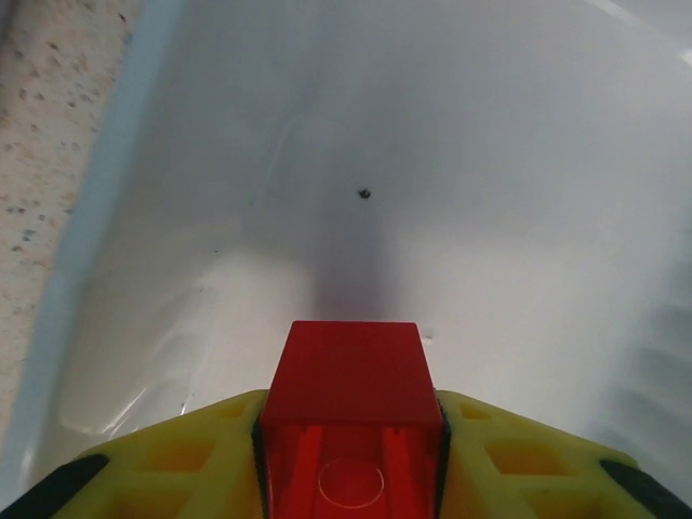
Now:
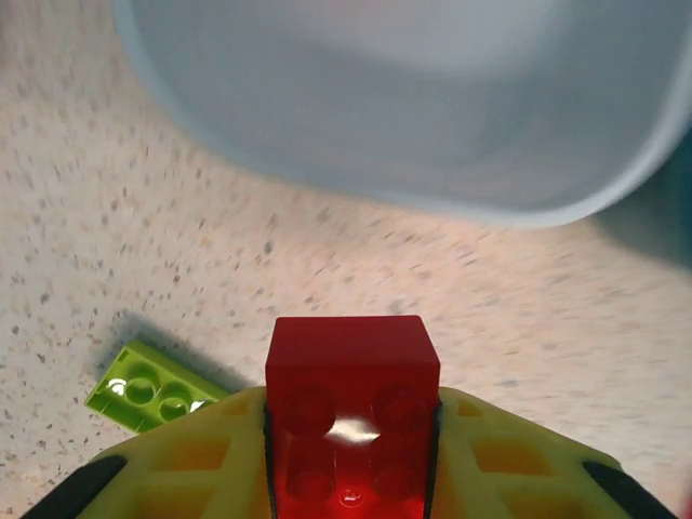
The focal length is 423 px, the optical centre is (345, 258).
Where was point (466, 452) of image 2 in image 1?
on the gripper
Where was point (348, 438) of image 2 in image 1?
moved
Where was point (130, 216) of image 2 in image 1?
out of view
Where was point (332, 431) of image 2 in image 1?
moved
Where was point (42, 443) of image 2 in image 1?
out of view
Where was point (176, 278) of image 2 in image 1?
out of view
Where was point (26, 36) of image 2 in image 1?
out of view
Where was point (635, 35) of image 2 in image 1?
out of view
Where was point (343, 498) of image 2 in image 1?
moved
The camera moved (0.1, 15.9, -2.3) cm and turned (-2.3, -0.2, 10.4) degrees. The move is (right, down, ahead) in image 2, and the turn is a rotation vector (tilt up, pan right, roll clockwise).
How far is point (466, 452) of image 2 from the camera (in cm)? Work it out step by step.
Same point in image 1: it moves with the camera, so can't triangulate
Estimated depth ≈ 6.5 cm
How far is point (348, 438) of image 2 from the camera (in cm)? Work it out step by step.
Same point in image 1: it moved, so can't triangulate
Estimated depth ≈ 7.7 cm
